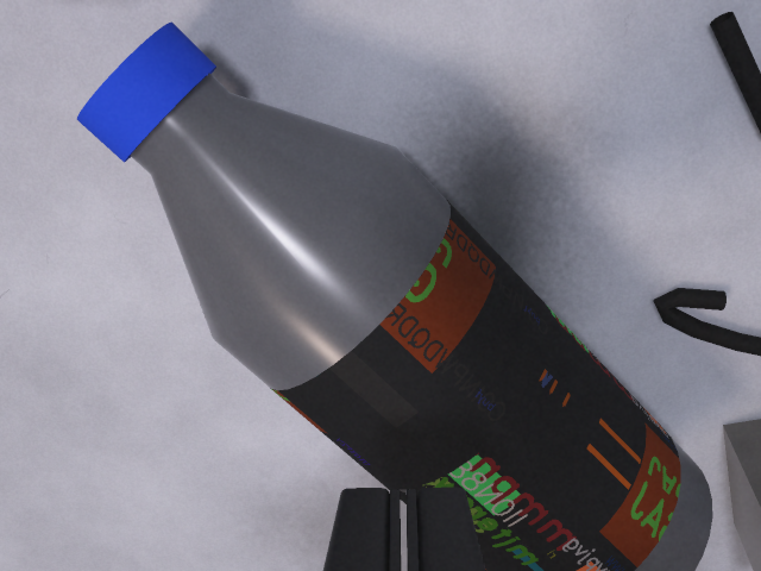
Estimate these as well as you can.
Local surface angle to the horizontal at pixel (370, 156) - 83°
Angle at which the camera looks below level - 60°
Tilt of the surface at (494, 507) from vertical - 89°
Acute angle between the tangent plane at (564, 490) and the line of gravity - 66°
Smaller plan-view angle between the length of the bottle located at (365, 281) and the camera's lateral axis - 46°
